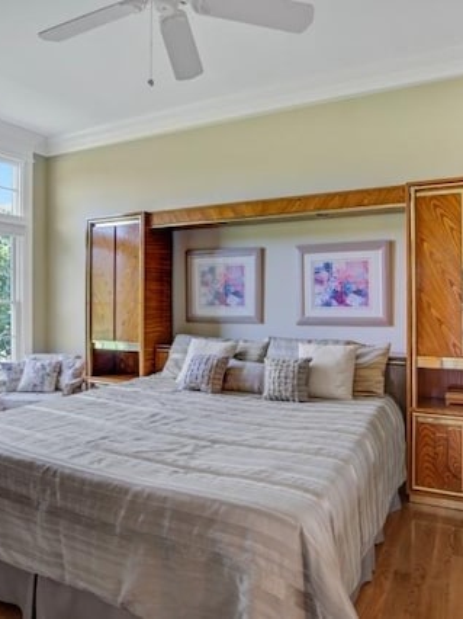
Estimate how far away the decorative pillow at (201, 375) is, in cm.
367.8
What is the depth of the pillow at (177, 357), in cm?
427.7
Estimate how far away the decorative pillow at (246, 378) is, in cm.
368.2
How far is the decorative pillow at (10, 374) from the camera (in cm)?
471.1
